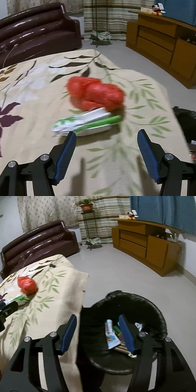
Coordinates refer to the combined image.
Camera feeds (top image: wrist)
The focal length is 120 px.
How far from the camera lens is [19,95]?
0.224 m

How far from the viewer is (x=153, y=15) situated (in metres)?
1.096

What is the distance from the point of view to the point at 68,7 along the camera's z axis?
1.881 meters

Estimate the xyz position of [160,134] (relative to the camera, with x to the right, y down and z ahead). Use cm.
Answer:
(8.6, 4.9, 14.4)

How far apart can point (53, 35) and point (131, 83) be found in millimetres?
1945

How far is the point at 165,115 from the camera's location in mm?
168

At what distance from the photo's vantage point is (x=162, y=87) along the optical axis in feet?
0.799

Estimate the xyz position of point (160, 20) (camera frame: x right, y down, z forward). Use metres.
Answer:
(0.699, -0.918, 1.063)

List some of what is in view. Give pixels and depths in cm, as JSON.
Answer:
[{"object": "wooden cabinet", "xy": [169, 43], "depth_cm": 110.9}, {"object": "floral-clothed table", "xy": [26, 93], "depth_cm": 22.7}, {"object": "brown sofa", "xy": [26, 29], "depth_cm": 161.2}]

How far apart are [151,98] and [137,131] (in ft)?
0.229

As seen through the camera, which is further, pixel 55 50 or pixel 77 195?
pixel 55 50

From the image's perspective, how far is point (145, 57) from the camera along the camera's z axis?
1604 mm

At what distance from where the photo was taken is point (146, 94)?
0.201 meters

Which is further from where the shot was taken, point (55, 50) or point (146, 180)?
point (55, 50)

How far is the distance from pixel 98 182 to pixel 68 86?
143mm

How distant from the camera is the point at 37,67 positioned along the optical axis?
0.344 m

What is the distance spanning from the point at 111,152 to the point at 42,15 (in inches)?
95.61

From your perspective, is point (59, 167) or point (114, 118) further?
point (114, 118)
